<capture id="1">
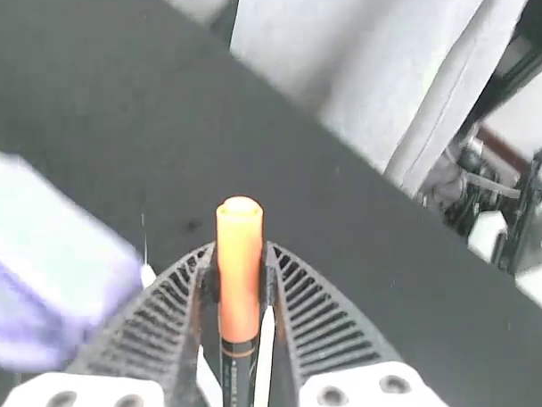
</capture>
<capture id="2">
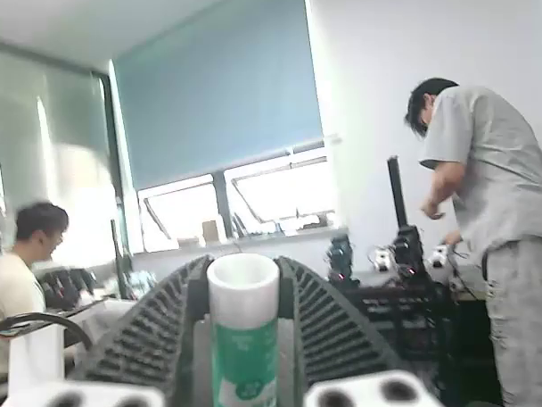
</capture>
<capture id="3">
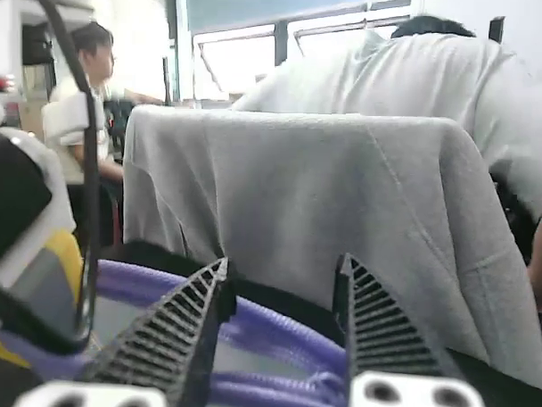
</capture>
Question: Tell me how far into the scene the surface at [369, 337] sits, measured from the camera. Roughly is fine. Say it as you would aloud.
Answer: nine centimetres

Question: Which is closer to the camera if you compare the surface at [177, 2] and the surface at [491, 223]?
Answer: the surface at [491, 223]

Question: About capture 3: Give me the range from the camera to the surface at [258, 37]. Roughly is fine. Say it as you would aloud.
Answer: two hundred forty centimetres

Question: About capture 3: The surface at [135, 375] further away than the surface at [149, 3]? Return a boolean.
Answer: false

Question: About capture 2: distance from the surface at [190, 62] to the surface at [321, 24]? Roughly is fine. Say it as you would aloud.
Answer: ninety-two centimetres

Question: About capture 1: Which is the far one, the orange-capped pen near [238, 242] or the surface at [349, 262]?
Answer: the surface at [349, 262]

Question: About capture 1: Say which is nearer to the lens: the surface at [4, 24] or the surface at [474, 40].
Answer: the surface at [4, 24]

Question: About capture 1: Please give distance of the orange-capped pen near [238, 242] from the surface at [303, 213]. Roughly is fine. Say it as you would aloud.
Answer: twenty-nine centimetres

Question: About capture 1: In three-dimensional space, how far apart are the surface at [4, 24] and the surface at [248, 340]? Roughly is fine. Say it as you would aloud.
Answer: forty-three centimetres

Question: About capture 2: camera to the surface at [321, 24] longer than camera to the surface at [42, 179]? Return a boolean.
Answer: false

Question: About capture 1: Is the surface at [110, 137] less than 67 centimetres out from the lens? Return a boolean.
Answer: true

